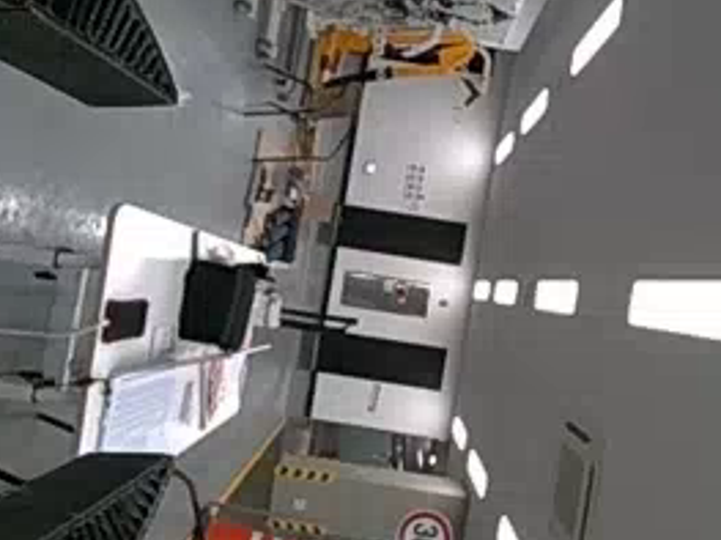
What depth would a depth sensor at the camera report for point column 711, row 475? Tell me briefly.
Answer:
Point column 711, row 475 sits 2.47 meters from the camera.
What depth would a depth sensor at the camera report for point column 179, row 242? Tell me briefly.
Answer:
Point column 179, row 242 sits 1.42 meters from the camera.
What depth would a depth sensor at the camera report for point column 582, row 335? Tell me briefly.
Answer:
Point column 582, row 335 sits 4.29 meters from the camera.
